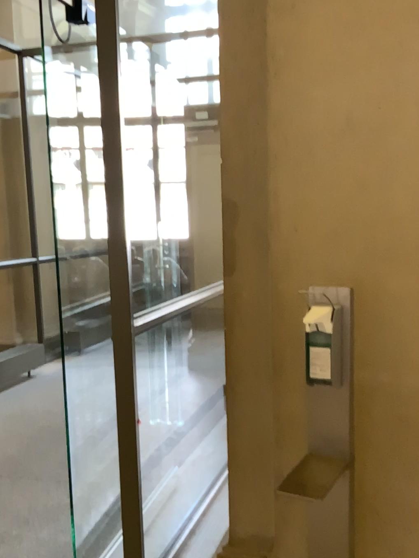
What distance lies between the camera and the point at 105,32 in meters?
2.45

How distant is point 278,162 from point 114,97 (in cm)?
69

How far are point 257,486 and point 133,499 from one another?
49cm

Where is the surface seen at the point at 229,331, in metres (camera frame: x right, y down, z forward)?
(0.07, 0.20, 2.53)

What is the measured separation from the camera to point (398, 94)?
6.49 ft

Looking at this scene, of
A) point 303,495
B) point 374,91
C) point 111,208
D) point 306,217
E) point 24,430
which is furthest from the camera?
point 24,430

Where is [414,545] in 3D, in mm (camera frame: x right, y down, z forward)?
(655, 850, 2074)

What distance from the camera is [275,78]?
2.15 meters

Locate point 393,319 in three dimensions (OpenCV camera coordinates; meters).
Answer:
(0.56, 0.13, 2.04)

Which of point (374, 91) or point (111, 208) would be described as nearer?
point (374, 91)

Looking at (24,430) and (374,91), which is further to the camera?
(24,430)

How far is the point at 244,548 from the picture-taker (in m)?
2.56

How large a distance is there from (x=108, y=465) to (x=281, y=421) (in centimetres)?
211

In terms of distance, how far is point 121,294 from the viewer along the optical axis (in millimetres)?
2530

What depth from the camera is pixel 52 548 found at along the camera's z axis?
3.10m

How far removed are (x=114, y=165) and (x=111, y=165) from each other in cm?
2

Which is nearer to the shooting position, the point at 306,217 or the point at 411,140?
the point at 411,140

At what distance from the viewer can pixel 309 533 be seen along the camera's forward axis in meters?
1.99

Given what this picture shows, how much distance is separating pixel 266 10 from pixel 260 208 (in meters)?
0.65

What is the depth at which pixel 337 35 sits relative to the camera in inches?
80.8

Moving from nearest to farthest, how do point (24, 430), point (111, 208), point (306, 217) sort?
point (306, 217), point (111, 208), point (24, 430)

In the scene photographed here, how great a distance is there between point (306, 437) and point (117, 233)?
105 cm

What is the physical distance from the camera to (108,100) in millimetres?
2463
